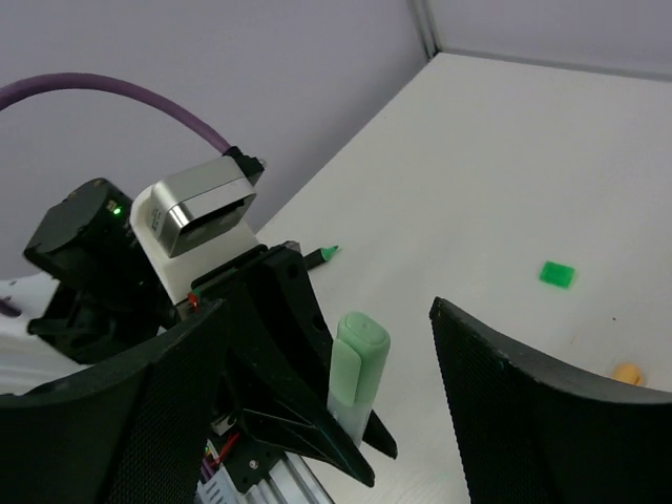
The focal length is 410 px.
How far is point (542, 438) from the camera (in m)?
0.072
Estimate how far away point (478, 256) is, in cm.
53.8
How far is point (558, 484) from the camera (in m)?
0.069
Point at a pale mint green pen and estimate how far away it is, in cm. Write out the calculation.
Pixel: (360, 351)
Edge pixels: (329, 371), (378, 384)
Size in pixels = √((378 - 329)² + (384 - 371)²) = 51 px
True size ≈ 2.2 cm
Distance = focal length · true size / size in pixels = 410 · 2.2 / 51 = 17.7 cm
